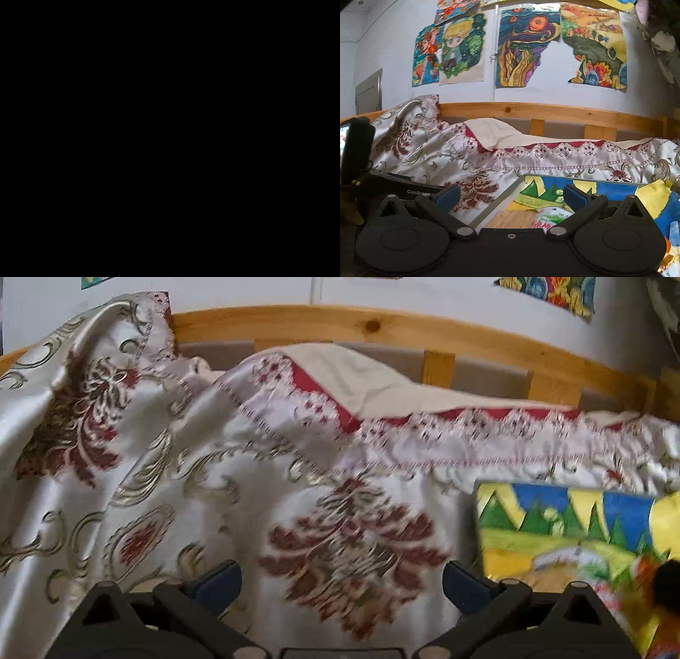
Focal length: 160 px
(1) Find the distance between the point at (506, 129) and the camera.
(A) 0.160 m
(B) 0.298 m
(C) 0.553 m
(D) 1.028 m
Solution: C
(2) is the point at (470, 148) behind the point at (493, 105) depth-wise
(A) Yes
(B) No
Solution: B
(3) Which one is less deep in the scene, the point at (621, 45) or the point at (509, 203)?
(A) the point at (621, 45)
(B) the point at (509, 203)
Solution: B
